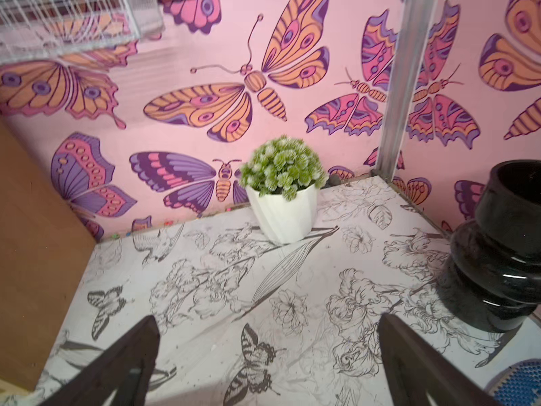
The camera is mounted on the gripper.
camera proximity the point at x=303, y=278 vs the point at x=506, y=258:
The point at x=506, y=258
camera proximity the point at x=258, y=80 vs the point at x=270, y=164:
The point at x=270, y=164
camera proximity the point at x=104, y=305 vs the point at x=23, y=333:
The point at x=23, y=333
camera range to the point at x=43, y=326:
33.4 cm
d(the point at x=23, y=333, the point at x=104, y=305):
9.3 cm
